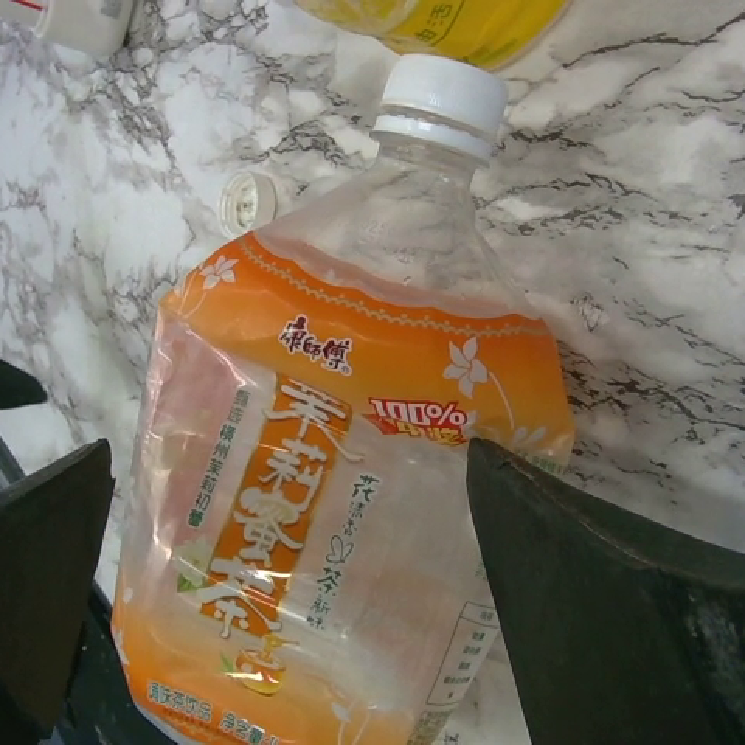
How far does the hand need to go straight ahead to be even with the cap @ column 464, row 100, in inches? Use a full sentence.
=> Only counting the approach direction, the cap @ column 464, row 100 is forward of the fingertip plane by 2.1 in.
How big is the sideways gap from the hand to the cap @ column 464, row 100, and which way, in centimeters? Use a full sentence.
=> The TCP must translate sideways to align with the cap @ column 464, row 100, by 4.0 cm right.
